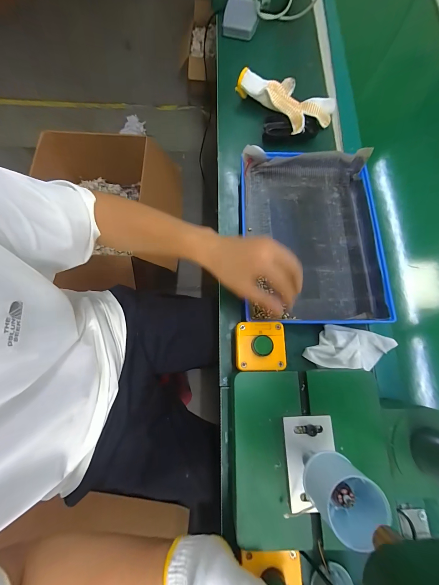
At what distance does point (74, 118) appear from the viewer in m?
1.563

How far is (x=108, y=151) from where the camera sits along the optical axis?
94.5 cm

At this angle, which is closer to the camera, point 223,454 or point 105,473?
point 223,454

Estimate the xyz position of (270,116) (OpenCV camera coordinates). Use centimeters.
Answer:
(10.7, -37.3, 51.1)

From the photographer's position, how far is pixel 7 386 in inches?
9.85

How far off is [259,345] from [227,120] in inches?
20.18

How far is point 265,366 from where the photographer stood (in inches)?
12.97

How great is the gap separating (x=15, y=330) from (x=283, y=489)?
353 millimetres

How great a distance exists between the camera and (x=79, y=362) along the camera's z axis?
1.258 feet

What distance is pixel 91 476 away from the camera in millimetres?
448

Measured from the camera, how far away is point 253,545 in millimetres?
273

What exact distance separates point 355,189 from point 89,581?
0.728 m

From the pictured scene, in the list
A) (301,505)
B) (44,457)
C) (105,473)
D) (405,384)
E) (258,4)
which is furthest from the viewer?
(258,4)

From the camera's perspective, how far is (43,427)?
302 millimetres

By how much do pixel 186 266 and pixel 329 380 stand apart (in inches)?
25.46

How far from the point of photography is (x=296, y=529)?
0.274 m

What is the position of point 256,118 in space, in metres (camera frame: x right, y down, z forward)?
(0.080, -0.374, 0.521)

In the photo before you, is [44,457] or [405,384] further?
[405,384]

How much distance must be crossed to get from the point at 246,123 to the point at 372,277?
412 millimetres

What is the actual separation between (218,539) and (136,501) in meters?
0.543

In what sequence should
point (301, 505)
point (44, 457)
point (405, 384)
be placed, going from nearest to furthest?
1. point (301, 505)
2. point (44, 457)
3. point (405, 384)

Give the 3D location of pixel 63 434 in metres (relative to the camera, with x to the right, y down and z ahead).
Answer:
(-0.222, 0.202, 0.344)
